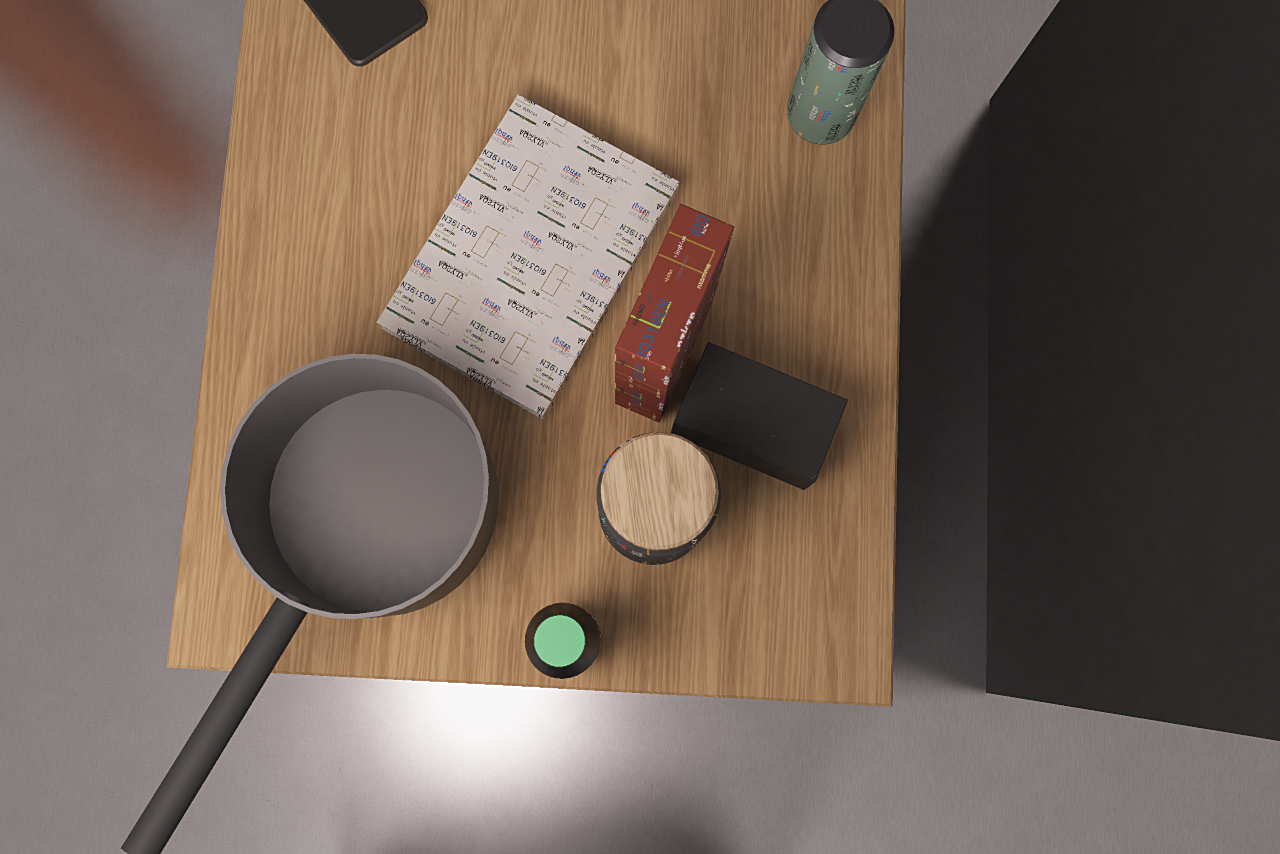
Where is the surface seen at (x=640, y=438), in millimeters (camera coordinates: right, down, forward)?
(0, 7, 745)

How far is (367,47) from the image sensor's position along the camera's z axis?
0.910 m

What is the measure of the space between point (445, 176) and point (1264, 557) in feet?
2.213

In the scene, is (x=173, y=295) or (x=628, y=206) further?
(x=173, y=295)

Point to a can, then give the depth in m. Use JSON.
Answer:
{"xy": [839, 68], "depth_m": 0.790}

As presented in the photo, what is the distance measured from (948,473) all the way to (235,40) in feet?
3.754

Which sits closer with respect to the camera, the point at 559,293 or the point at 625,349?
the point at 625,349

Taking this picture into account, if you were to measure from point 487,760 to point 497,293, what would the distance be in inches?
33.05

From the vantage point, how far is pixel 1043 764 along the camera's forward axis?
60.54 inches

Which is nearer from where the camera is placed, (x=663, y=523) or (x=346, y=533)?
(x=663, y=523)

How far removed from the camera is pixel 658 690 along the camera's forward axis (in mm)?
843

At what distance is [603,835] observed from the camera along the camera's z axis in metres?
1.512

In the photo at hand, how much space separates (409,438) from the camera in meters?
0.865

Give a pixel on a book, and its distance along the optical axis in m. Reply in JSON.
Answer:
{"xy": [529, 256], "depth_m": 0.875}

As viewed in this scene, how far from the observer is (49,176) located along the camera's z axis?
1.641 m

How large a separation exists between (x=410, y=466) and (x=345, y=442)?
0.164 ft

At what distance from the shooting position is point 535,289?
2.856ft

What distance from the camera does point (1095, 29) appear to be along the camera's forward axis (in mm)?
1302

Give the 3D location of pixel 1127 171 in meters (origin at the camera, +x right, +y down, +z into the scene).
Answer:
(0.483, -0.253, 1.195)
